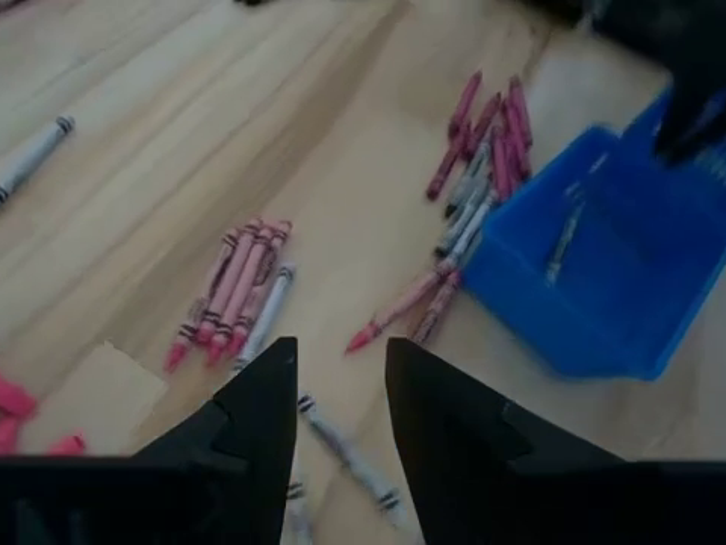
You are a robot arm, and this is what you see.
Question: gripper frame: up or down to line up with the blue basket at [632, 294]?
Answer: Down.

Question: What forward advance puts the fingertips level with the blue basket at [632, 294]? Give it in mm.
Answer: Approximately 214 mm.

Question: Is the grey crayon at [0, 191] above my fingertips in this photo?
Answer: Yes.

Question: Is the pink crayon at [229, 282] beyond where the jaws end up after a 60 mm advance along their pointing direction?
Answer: Yes.

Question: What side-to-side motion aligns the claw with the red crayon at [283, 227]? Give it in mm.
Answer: Left 21 mm.

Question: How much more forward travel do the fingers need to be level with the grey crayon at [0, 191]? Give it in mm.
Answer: Approximately 171 mm.

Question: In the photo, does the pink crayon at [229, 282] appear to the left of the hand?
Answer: Yes.

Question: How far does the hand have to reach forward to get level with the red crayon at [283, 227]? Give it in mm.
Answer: Approximately 193 mm.

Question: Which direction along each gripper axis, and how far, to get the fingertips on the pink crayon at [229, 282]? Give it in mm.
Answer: Left 50 mm, down 40 mm, forward 157 mm.

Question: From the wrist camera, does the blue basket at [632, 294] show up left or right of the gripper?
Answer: Right.

